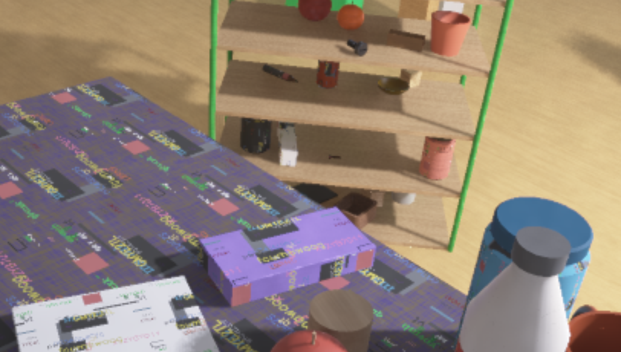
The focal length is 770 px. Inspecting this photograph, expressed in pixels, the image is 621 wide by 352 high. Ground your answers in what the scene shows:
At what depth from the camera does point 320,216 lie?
74.1 centimetres

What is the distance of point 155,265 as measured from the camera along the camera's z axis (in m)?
0.691

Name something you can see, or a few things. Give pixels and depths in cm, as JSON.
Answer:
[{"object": "box", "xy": [285, 254], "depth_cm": 68.3}, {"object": "cylinder", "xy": [343, 320], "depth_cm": 57.9}]

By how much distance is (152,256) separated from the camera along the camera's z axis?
2.304 ft

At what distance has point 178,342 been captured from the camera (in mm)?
592

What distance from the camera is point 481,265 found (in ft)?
1.852

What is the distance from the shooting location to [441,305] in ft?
2.228

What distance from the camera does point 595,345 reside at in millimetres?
557

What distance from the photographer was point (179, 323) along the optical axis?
61.0cm
